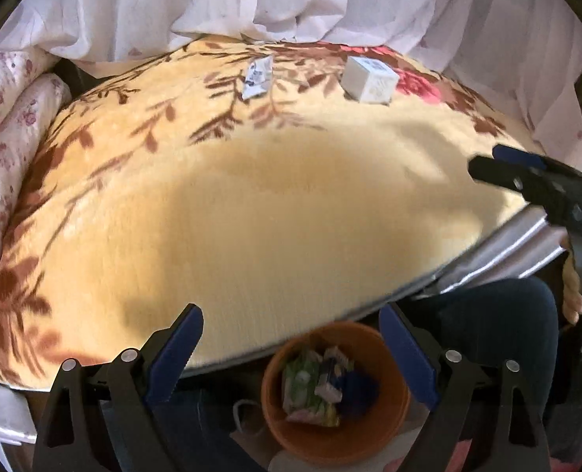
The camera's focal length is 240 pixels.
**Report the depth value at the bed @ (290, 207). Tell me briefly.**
Approximately 6.5 inches.

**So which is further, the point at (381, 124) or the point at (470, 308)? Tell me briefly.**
the point at (470, 308)

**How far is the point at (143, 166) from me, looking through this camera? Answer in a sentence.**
It's 7.5 inches away.

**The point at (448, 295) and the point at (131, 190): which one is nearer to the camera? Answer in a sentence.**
That would be the point at (131, 190).

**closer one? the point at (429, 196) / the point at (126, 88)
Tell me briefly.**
The point at (429, 196), it seems.

